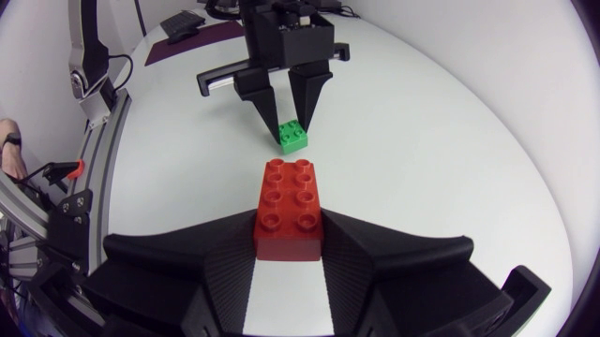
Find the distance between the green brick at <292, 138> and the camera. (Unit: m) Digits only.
0.244
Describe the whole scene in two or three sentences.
Two black robotic grippers face each other over a white work surface, the nearer one holding a red studded brick and the farther one a green studded brick. Metal framing and cables run along the left side, where part of a person's arm with a dark wristband is also visible. The rest of the work surface is mostly bare.
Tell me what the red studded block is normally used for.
Building things by snapping bricks together.
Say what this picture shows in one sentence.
A black gripper holds a red toy brick in the foreground, while another black gripper holds a green toy brick over a white surface.
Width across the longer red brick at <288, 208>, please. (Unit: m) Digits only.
0.032
